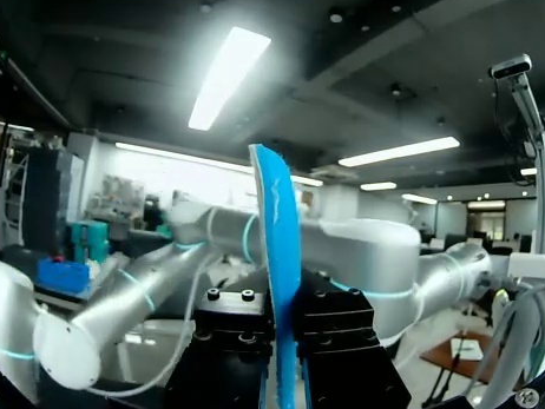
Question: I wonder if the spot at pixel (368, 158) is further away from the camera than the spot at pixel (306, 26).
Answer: yes

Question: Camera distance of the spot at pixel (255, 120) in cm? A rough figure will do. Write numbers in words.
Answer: four hundred fifty-six centimetres

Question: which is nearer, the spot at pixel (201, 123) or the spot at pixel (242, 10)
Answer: the spot at pixel (242, 10)

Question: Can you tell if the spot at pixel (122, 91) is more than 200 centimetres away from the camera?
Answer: yes

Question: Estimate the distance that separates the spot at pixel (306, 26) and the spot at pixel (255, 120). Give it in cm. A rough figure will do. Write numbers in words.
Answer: two hundred forty-six centimetres

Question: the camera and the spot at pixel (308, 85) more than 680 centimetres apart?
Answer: no

